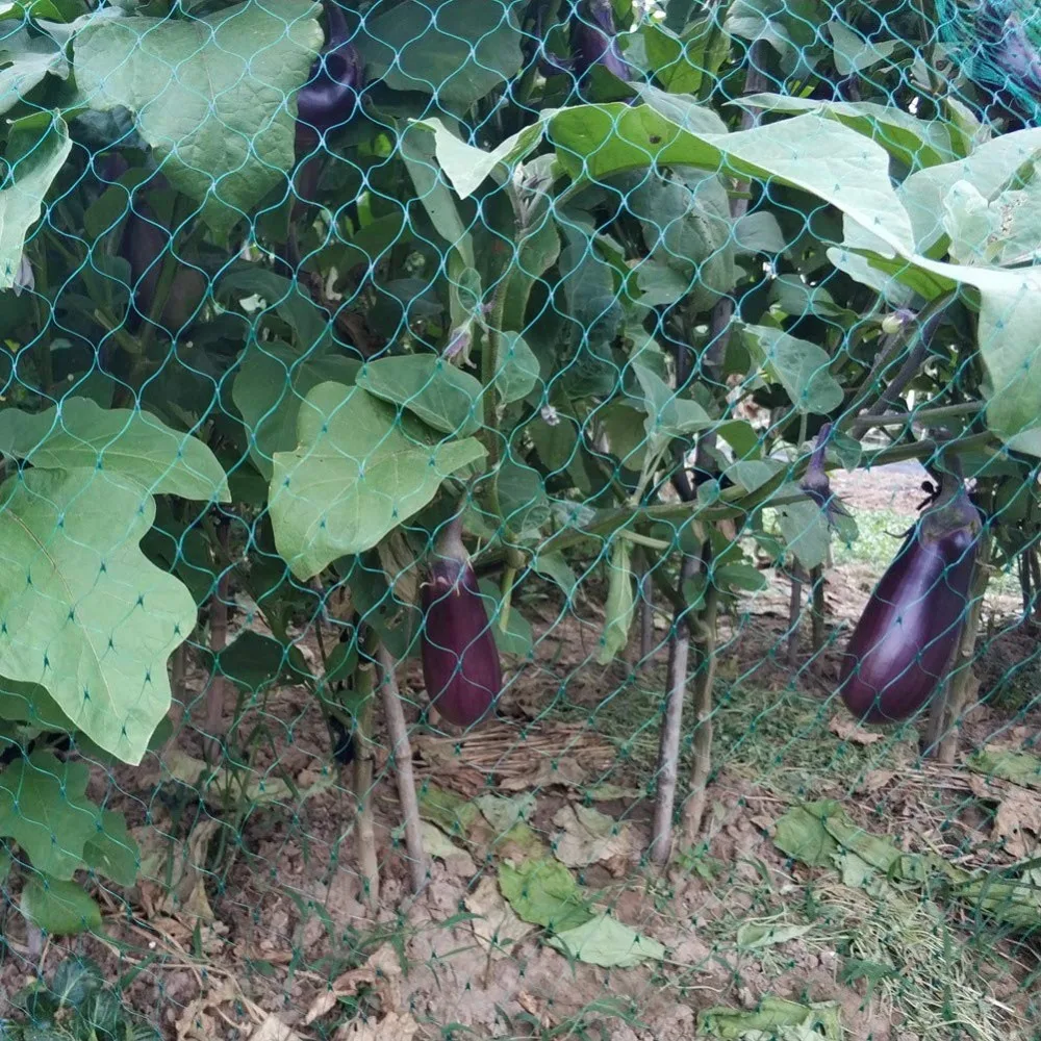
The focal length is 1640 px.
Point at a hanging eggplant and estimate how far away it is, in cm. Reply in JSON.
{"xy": [914, 614], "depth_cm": 135.8}
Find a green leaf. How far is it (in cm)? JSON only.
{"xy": [874, 125], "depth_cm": 121.0}
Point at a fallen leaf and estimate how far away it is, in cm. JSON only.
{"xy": [607, 944], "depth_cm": 147.9}
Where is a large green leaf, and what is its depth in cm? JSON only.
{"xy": [742, 153], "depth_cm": 105.6}
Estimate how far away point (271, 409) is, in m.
1.255
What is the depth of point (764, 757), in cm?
176.8
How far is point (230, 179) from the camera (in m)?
1.140
